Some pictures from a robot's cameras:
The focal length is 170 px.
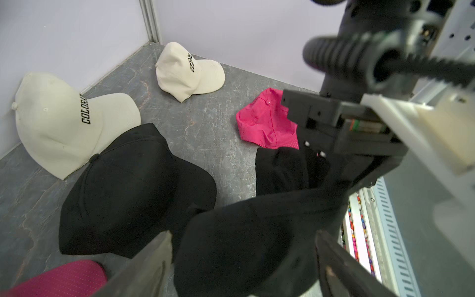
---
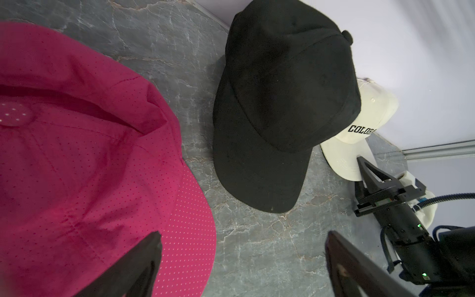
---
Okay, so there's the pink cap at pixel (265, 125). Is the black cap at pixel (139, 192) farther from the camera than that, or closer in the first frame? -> Closer
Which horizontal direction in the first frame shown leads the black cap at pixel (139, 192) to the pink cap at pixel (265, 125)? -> Right
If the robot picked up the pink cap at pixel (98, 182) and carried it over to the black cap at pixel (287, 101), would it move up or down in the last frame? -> Up
